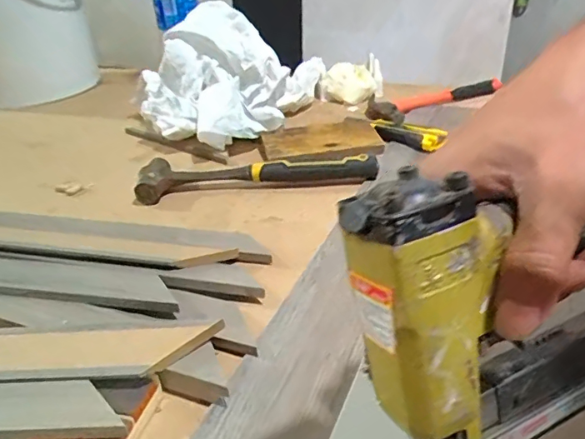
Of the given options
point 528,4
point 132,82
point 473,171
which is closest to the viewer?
point 473,171

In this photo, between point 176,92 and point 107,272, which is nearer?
point 107,272

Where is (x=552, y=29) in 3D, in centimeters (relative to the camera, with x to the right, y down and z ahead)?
(107.5, -78.5, 205.3)

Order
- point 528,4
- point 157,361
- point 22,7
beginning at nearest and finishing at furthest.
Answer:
point 157,361
point 22,7
point 528,4

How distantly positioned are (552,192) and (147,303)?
29.2 cm

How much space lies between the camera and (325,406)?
30.6 centimetres

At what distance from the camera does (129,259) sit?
43.2cm

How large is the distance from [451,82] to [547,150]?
2147 millimetres

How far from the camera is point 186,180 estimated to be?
595 millimetres

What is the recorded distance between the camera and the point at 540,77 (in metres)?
0.211

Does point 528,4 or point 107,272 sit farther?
point 528,4

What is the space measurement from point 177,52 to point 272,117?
156 mm

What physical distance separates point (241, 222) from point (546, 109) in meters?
0.366

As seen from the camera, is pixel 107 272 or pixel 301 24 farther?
pixel 301 24

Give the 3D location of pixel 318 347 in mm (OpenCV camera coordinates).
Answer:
(19, 91, 354)

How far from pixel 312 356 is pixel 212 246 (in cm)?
15.6

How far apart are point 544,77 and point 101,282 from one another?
33.9 centimetres

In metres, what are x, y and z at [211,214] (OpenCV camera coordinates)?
(-0.090, -0.006, 0.548)

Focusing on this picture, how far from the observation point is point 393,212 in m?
0.166

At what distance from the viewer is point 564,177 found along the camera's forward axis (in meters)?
0.178

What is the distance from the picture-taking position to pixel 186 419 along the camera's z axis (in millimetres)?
318

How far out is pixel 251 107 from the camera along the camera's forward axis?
0.699 metres

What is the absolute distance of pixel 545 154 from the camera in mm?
186
